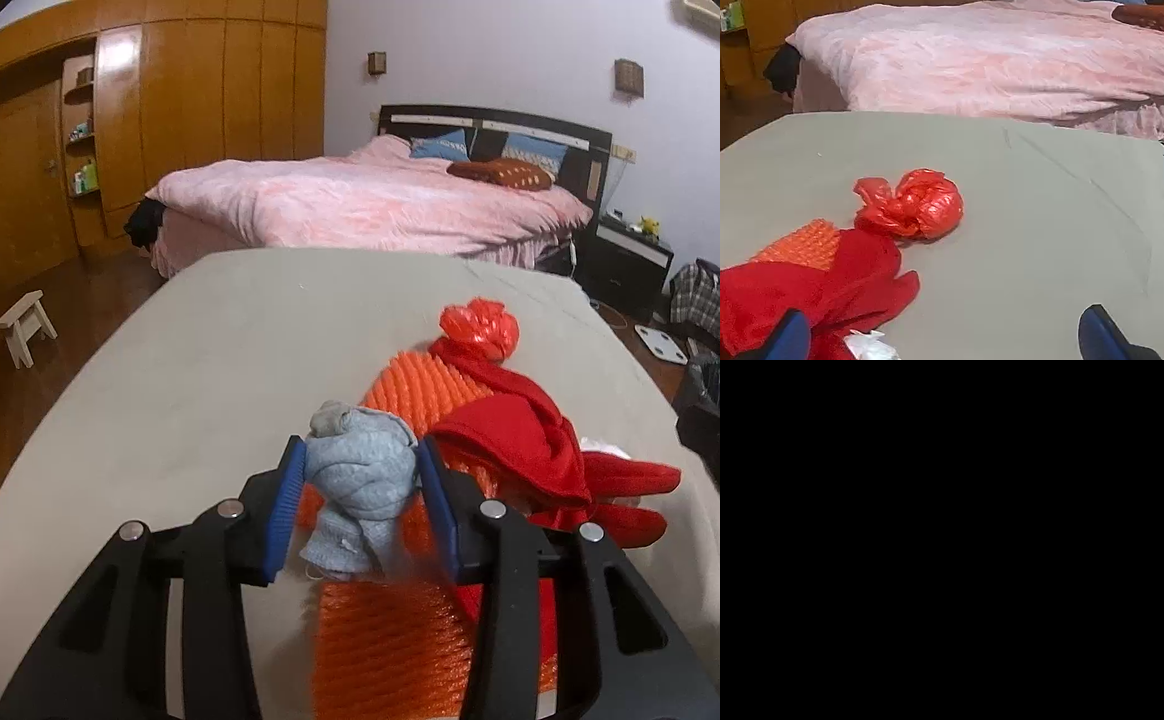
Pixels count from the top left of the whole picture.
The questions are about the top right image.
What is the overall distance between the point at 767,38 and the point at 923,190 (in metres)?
3.058

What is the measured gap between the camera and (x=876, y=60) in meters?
0.745

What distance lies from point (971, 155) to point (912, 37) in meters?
0.522

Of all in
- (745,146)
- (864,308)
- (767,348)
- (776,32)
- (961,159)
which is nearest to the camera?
(767,348)

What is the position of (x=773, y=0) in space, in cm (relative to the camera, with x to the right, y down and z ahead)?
(-133.8, -146.2, 262.6)

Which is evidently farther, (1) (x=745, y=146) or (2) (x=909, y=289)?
(1) (x=745, y=146)

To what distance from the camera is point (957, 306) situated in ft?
0.750

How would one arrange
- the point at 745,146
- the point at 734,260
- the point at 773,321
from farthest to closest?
1. the point at 745,146
2. the point at 734,260
3. the point at 773,321

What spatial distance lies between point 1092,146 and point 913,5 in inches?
127.16

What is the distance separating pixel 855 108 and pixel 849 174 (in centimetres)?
31.1

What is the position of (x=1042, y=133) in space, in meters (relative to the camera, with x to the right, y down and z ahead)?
(0.119, -0.056, 0.445)

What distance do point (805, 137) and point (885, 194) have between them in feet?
0.915

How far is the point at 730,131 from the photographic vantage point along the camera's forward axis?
2.305m

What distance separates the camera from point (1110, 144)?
41.4cm

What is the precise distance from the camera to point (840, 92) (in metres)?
0.866

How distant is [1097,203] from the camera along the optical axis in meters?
0.313

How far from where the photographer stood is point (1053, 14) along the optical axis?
1592 millimetres

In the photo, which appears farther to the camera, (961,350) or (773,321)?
(961,350)

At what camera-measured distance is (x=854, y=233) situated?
0.266 metres

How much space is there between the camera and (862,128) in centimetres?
50.7

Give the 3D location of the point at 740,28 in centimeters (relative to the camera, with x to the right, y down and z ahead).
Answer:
(-165.4, -127.8, 267.7)

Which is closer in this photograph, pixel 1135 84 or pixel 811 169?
pixel 811 169
